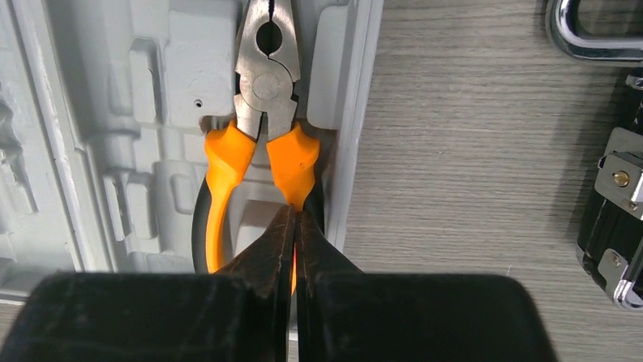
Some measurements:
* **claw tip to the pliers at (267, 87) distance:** 2 in
